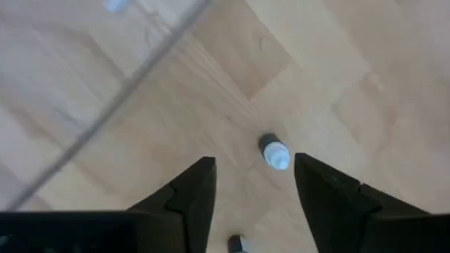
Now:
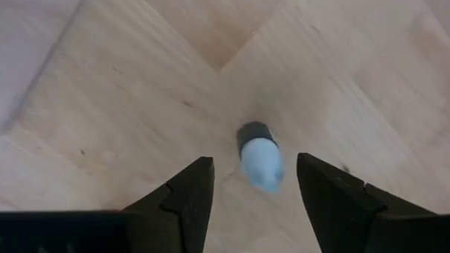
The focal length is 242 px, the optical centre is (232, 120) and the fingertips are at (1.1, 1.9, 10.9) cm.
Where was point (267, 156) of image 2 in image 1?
[279, 152]
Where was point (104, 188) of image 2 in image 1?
[163, 173]
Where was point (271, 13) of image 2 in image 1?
[284, 68]
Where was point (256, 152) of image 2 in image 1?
[272, 149]
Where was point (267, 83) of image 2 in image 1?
[279, 109]
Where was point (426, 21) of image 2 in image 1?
[371, 78]
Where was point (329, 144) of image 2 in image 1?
[316, 148]
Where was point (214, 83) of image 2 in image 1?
[247, 108]
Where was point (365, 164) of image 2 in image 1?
[338, 162]
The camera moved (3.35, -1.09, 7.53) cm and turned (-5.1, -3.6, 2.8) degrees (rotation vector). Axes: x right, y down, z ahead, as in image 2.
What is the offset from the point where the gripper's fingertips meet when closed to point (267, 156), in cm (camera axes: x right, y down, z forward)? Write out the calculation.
Match in image 1: (279, 152)
Lens distortion: small
Corrected for the turn = (279, 152) rotated by (5.1, 3.6, -2.8) degrees = (296, 128)
Disparity in x = 296 - 267 = 29 px
Pixels from centre = 296 - 232 = 64 px
Depth = (focal length * move right - pixels from centre * move ahead) / disparity = (242 * 3.35 - 64 * 7.53) / 29 = (810.7 - 481.92) / 29 = 328.78 / 29 = 11.3 cm
Right of the camera = (x - centre x) * depth / focal length = (267 - 232) * 11.3 / 242 = 1.6 cm
Down from the camera = (y - centre y) * depth / focal length = (156 - 120) * 11.3 / 242 = 1.7 cm
Offset = (right, down, depth) - fingertips = (1.6, 1.7, 11.3) - (1.1, 1.9, 10.9) = (0.5, -0.2, 0.4) cm
If I closed now, would that point be between the fingertips? yes
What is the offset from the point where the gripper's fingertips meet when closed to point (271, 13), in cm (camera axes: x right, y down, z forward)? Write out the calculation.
Match in image 1: (284, 68)
Lens distortion: small
Corrected for the turn = (284, 68) rotated by (5.1, 3.6, -2.8) degrees = (298, 41)
Disparity in y = 41 - 13 = 28 px
Pixels from centre = 41 - 120 = -79 px
Depth = (focal length * move down - pixels from centre * move ahead) / disparity = (242 * (-1.09) - (-79) * 7.53) / 28 = (-263.78 - (-594.87)) / 28 = 331.09 / 28 = 11.8 cm
Right of the camera = (x - centre x) * depth / focal length = (271 - 232) * 11.8 / 242 = 1.9 cm
Down from the camera = (y - centre y) * depth / focal length = (13 - 120) * 11.8 / 242 = -5.2 cm
Offset = (right, down, depth) - fingertips = (1.9, -5.2, 11.8) - (1.1, 1.9, 10.9) = (0.8, -7.1, 0.9) cm
If I closed now, would that point be between the fingertips? no
